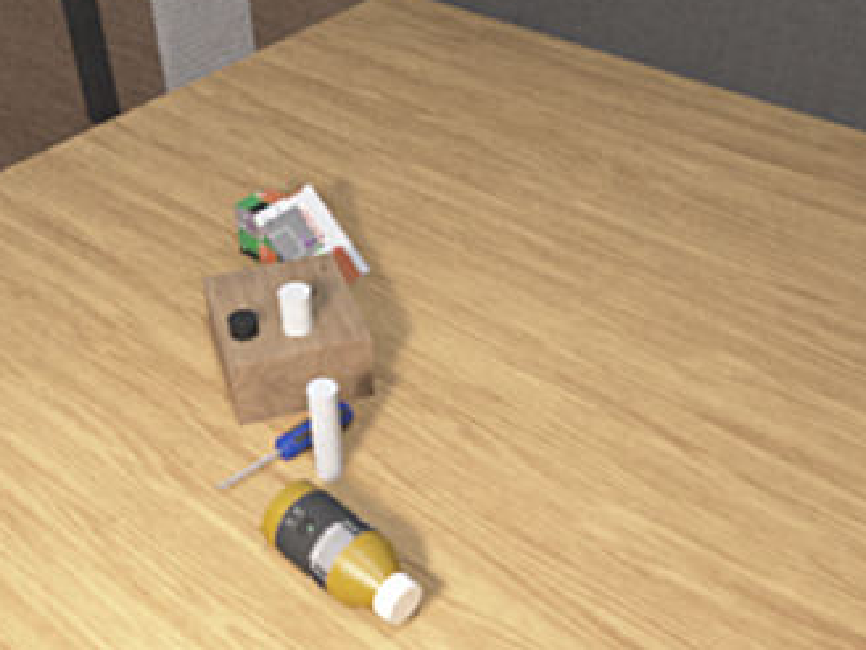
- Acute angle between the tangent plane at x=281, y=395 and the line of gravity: 0 deg
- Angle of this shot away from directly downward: 52 deg
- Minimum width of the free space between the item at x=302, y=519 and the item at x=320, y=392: 3.7 cm
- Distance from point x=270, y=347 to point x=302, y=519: 17.2 cm
